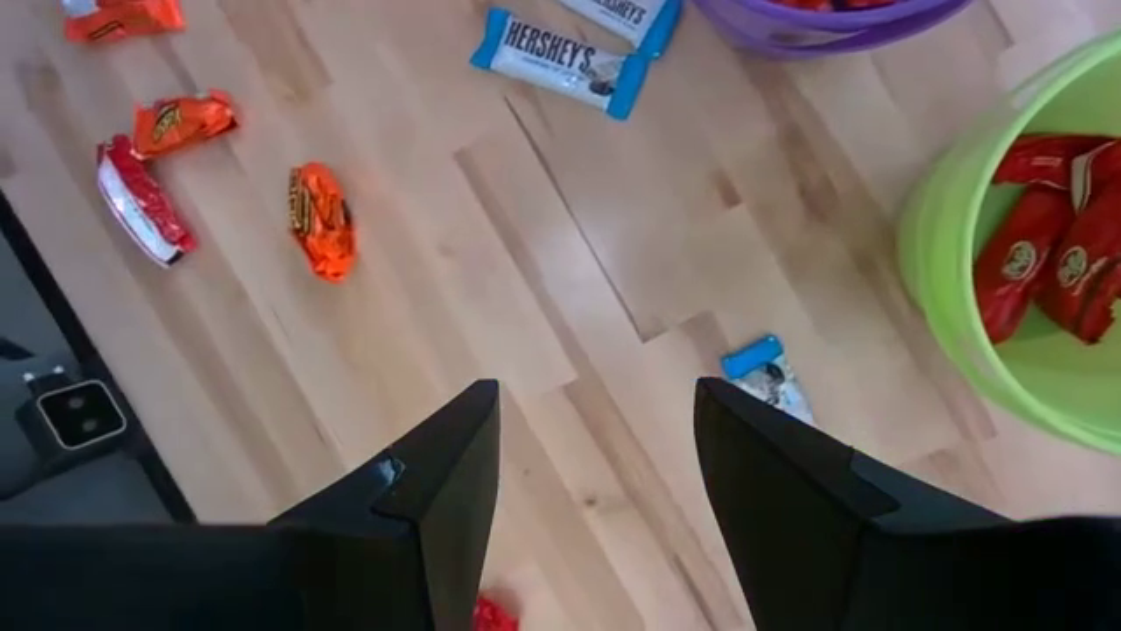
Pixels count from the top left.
**where is the red candy wrapper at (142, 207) relative to the camera? answer as x, y, z in inches, using x right, y down, z forward.**
(-10.8, -2.8, 14.7)

